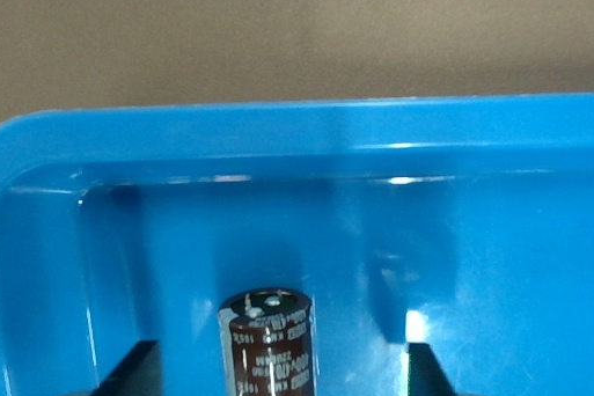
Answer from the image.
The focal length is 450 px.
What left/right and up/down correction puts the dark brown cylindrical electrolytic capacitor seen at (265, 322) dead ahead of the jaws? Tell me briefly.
Adjust 0.3 cm left and 2.9 cm up.
